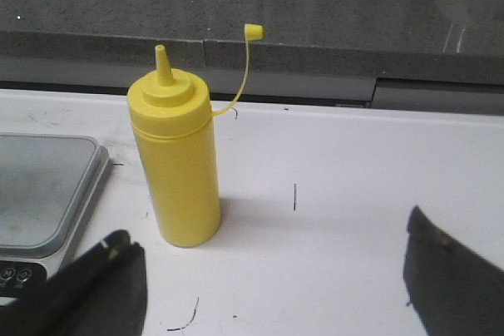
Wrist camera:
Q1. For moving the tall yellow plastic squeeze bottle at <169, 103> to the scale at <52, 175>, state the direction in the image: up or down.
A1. Down

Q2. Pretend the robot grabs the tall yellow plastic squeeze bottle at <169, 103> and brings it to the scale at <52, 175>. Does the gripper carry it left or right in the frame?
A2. Left

